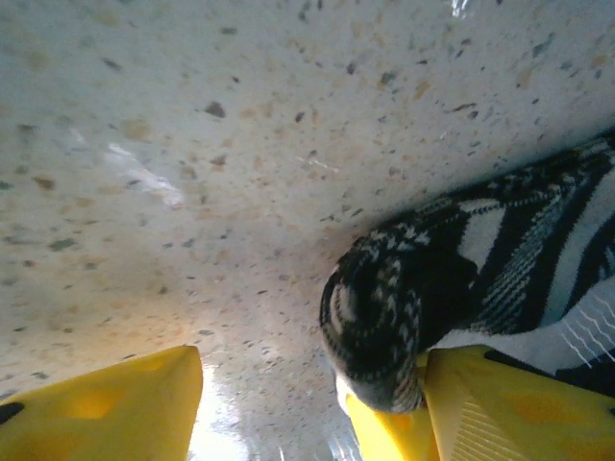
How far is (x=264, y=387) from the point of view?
0.15 m

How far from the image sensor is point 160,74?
4.9 centimetres

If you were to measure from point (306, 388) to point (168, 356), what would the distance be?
0.10 m

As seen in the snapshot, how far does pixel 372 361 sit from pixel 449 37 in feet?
0.21

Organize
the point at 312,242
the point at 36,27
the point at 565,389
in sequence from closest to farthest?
the point at 36,27 < the point at 565,389 < the point at 312,242

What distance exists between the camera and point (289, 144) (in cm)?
6.5

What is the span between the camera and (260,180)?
0.07m

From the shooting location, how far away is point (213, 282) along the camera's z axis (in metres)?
0.09

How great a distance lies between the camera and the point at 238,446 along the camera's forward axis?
7.75 inches

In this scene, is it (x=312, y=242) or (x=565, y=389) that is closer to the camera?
(x=565, y=389)

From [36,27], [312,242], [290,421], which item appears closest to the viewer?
[36,27]

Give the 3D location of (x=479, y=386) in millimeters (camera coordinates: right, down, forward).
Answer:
(32, 29, 69)

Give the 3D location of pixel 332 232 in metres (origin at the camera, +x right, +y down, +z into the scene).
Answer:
(0.006, 0.001, 0.088)

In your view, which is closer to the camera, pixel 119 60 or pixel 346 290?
pixel 119 60

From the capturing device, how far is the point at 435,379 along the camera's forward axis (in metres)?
0.09

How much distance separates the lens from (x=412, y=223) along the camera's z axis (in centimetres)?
8.9

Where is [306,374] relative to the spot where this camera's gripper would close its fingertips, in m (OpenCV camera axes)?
(-0.002, 0.025, 0.060)

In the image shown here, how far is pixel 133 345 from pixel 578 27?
11.7cm

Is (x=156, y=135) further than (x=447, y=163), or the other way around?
(x=447, y=163)

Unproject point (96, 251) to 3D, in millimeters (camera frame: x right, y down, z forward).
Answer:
(-38, 4, 66)

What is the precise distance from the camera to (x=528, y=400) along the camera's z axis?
6.9cm

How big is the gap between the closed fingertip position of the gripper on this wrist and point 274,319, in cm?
2.1

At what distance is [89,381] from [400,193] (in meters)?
0.07

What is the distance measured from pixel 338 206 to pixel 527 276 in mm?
64

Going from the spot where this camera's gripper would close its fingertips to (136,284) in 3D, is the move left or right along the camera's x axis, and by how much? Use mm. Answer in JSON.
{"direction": "left", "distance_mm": 36}

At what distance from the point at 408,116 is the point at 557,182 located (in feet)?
0.16

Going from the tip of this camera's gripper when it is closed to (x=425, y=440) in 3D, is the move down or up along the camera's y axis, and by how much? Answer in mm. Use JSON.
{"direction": "down", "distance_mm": 27}
